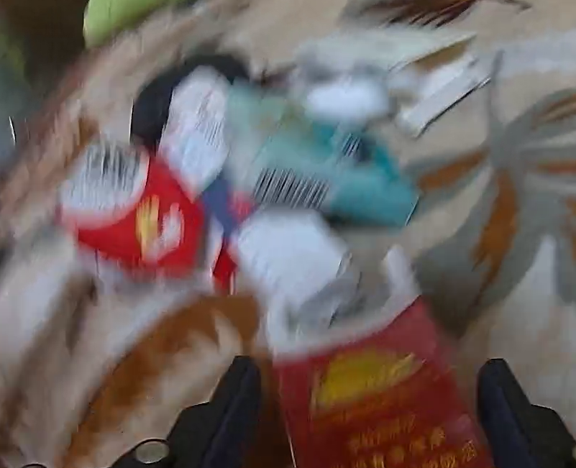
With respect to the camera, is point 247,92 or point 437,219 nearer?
point 437,219

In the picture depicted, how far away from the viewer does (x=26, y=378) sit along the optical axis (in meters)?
0.250

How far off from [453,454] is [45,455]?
0.736 feet

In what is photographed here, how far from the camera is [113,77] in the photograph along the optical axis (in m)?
0.501

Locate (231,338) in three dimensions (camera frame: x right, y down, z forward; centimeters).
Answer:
(-2.5, 4.4, 18.5)

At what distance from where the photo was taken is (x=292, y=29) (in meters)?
0.330

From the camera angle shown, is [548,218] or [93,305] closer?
[548,218]

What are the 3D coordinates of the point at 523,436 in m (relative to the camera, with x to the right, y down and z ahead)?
(0.046, 0.042, 0.074)

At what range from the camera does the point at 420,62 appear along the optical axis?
0.609 ft

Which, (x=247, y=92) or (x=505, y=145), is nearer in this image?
(x=505, y=145)

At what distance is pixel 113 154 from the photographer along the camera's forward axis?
0.203m

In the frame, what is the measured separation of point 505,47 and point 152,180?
0.632 feet

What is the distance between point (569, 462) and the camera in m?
0.063

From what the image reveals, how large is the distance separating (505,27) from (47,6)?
1.109m

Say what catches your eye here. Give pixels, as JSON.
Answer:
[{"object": "red box", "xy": [387, 420]}]

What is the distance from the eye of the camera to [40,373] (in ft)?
0.799

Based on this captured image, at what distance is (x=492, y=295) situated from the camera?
0.137m

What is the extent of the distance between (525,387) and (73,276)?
28.0cm
